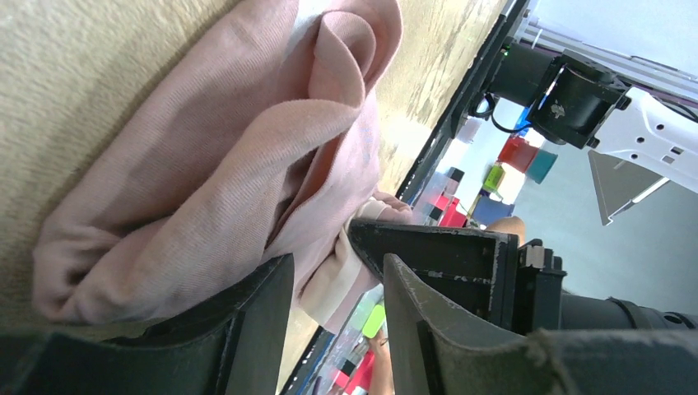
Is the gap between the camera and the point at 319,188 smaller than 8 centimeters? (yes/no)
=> no
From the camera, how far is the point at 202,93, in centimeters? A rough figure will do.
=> 7 centimeters
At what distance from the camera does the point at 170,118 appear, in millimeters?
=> 66 millimeters
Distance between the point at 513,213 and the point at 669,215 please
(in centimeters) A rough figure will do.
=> 104 centimeters
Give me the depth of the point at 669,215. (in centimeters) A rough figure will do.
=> 249 centimeters
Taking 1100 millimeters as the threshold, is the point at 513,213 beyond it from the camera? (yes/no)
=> yes
